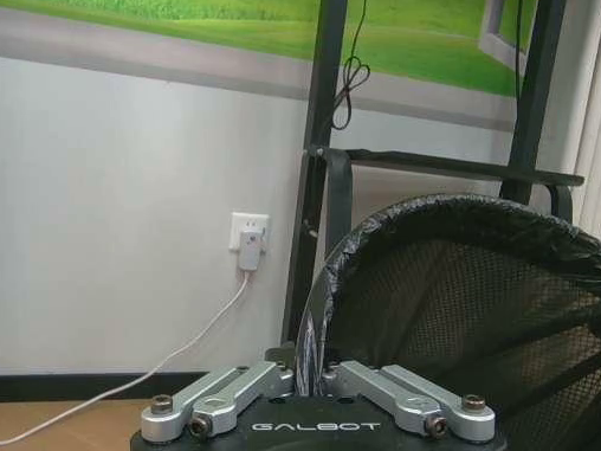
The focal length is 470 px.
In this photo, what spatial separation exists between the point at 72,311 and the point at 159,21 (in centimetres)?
61.7

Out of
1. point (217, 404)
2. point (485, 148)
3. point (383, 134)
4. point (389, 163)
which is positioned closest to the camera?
point (217, 404)

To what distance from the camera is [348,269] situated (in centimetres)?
22.7

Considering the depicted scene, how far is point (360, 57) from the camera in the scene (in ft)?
3.504

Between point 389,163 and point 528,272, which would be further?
point 389,163

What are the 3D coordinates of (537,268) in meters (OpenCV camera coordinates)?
(0.134, 0.024, 0.268)

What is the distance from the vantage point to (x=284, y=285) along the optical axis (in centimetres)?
108.7

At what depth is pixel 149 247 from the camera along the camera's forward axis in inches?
38.54

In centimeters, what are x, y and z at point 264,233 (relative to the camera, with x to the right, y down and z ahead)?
(-8.3, 2.0, 105.1)

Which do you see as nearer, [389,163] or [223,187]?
[389,163]

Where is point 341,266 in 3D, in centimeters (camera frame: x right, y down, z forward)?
(1.9, 2.0, 22.1)

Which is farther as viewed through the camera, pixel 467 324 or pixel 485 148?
pixel 485 148

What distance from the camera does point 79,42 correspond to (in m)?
0.883

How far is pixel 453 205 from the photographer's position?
0.834ft

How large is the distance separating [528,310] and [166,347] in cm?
89.6

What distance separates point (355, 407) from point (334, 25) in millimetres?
862

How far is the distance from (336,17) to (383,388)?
33.93 inches

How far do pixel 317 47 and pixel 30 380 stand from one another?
89.3 centimetres

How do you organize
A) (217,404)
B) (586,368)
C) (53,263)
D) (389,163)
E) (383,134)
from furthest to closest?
(383,134) > (53,263) > (389,163) > (586,368) > (217,404)

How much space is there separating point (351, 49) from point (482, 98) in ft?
1.197

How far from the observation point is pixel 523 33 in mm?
1183

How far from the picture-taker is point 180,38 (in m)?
0.940

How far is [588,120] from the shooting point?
1.118m
